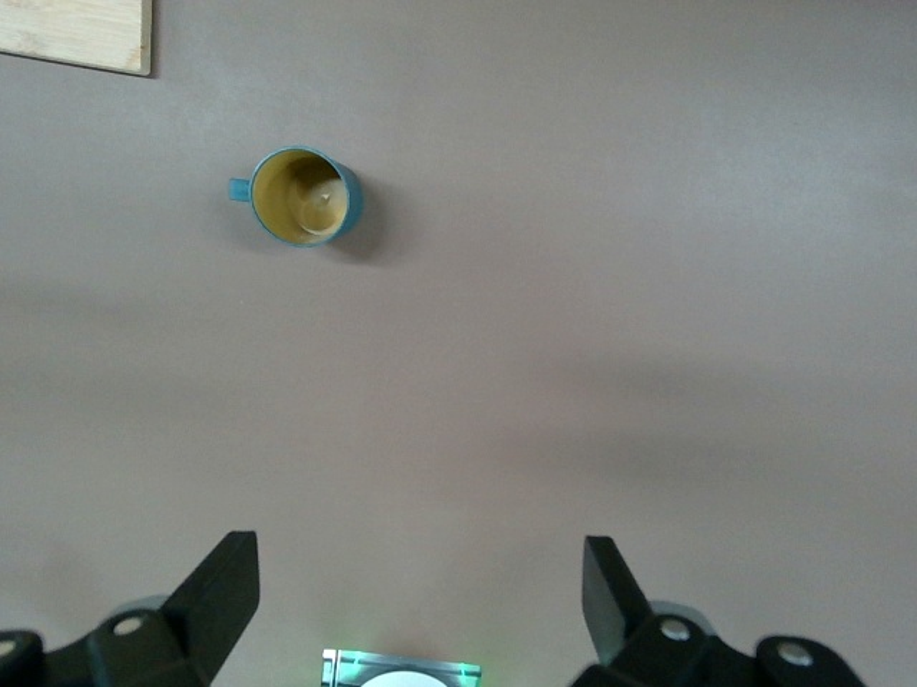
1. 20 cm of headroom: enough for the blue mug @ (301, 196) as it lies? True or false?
true
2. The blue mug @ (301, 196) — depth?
54.7 cm
